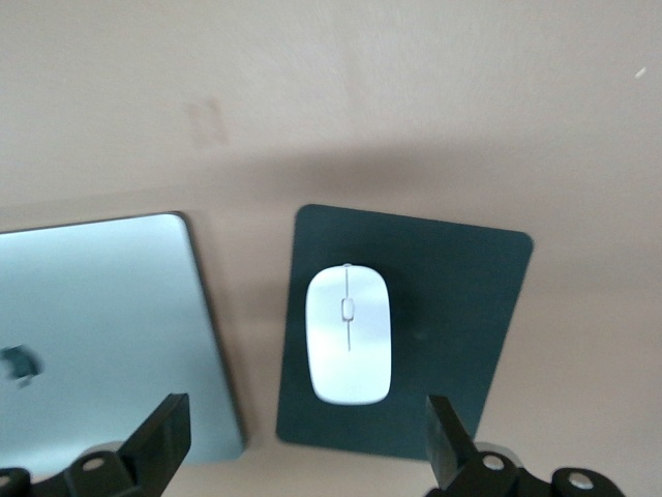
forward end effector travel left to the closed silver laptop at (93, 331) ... 13 centimetres
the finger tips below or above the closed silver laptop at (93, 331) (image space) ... below
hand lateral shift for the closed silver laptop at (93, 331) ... 17 centimetres to the left
